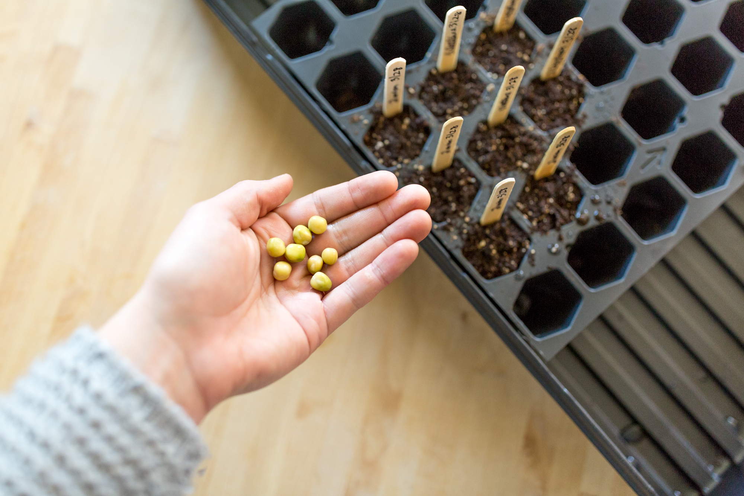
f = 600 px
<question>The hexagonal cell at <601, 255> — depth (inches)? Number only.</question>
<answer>15.0</answer>
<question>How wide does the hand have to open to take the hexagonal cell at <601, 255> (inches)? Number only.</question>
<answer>1.5</answer>
